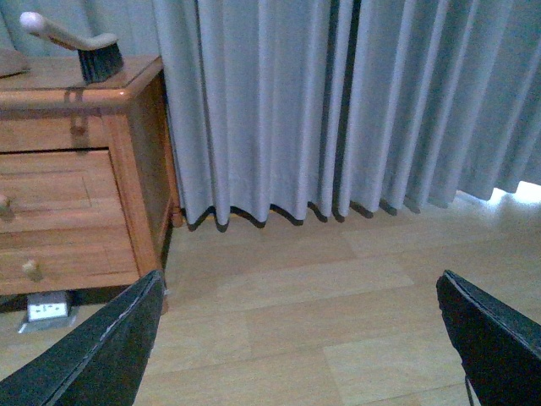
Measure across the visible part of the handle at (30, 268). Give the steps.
True size ≈ 4.3 cm
Endpoints: (26, 262), (39, 280)
Apparent size = √((39 − 26)² + (280 − 262)²) = 22 px
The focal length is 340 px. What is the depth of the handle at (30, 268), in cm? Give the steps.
Depth = focal length × true size ÷ apparent size = 340 × 4.3 ÷ 22 = 66.5 cm
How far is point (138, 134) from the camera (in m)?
0.623
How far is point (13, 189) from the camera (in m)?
0.579
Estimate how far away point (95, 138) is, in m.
0.553
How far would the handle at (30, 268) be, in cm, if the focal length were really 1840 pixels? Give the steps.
Depth = focal length × true size ÷ apparent size = 1840 × 4.3 ÷ 22 = 359.6 cm
